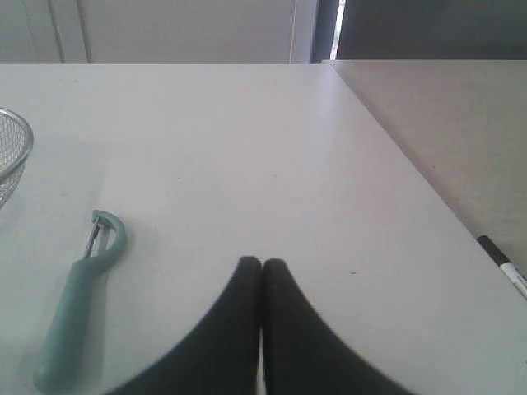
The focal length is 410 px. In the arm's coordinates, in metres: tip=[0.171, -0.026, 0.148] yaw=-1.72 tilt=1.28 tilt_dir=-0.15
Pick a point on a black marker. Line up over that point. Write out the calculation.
Black marker: pixel (502, 267)
Spot straight below the gripper: below the picture
Error right in the picture ~ 0.193 m
Error up in the picture ~ 0.140 m
Picture right, in the arm's axes = (cos(yaw), sin(yaw)) = (cos(-1.72), sin(-1.72)) = (-0.149, -0.989)
Picture up, in the arm's axes = (-sin(yaw), cos(yaw)) = (0.989, -0.149)
Move = error right * picture right + error up * picture up = 0.193 * (-0.149, -0.989) + 0.140 * (0.989, -0.149) = (0.110, -0.212) m
Goal = tip + move = (0.171, -0.026) + (0.110, -0.212) = (0.281, -0.238) m
Length of the move = sqrt(0.110**2 + (-0.212)**2) = 0.239 m
Lined up already (within 0.02 m)? 0.239 >= 0.02, so no
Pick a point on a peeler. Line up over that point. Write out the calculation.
Peeler: pixel (78, 299)
Spot straight below the gripper: below the picture
Error right in the picture ~ -0.119 m
Error up in the picture ~ 0.093 m
Picture right, in the arm's axes = (cos(yaw), sin(yaw)) = (cos(-1.72), sin(-1.72)) = (-0.149, -0.989)
Picture up, in the arm's axes = (-sin(yaw), cos(yaw)) = (0.989, -0.149)
Move = error right * picture right + error up * picture up = -0.119 * (-0.149, -0.989) + 0.093 * (0.989, -0.149) = (0.110, 0.104) m
Goal = tip + move = (0.171, -0.026) + (0.110, 0.104) = (0.281, 0.078) m
Length of the move = sqrt(0.110**2 + 0.104**2) = 0.151 m
Lined up already (within 0.02 m)? 0.151 >= 0.02, so no
